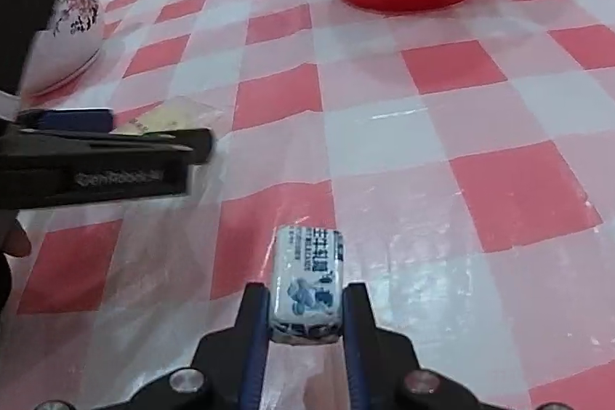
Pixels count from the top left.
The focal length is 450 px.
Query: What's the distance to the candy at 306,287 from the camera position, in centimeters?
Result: 12.0cm
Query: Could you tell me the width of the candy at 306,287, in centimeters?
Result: 2.0cm
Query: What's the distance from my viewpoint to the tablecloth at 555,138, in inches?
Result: 7.8in
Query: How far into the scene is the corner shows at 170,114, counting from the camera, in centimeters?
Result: 28.6cm
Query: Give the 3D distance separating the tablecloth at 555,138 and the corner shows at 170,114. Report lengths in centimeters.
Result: 23.3cm
